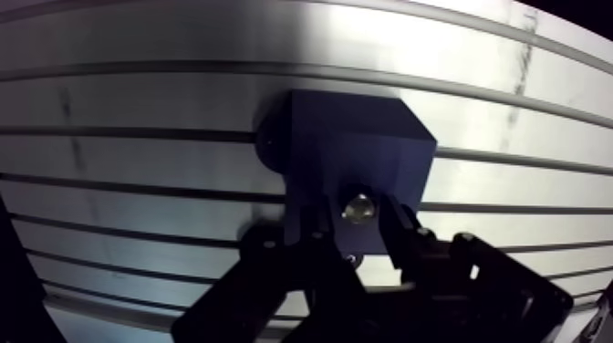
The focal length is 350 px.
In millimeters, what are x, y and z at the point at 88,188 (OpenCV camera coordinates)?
(-178, 12, 266)

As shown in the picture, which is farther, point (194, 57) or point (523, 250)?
point (523, 250)

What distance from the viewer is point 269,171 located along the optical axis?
256 mm

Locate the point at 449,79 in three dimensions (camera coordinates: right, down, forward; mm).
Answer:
(108, -66, 219)

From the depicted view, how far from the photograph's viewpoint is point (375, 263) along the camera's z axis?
30.3cm

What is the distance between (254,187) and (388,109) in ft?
0.38

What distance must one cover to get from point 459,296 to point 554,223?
0.972ft

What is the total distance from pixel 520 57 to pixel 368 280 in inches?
9.25

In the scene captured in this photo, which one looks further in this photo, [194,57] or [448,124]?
[448,124]

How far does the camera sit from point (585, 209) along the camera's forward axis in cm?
28.3

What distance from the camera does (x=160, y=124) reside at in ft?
0.78

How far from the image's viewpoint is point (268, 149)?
23.2cm

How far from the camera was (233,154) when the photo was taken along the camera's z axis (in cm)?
25.0

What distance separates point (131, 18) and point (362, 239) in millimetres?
203

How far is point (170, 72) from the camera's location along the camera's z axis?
0.22 metres

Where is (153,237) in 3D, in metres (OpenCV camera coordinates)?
(-0.125, 0.056, 0.294)

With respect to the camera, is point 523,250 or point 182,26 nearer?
point 182,26

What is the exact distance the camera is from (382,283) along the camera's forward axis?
1.037ft

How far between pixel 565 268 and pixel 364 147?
1.180ft

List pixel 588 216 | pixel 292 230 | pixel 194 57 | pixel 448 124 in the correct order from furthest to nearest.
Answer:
pixel 588 216
pixel 448 124
pixel 194 57
pixel 292 230

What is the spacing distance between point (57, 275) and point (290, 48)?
35.3 cm

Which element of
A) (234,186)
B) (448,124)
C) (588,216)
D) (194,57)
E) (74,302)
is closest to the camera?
(194,57)

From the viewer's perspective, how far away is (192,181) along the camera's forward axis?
26.0 cm
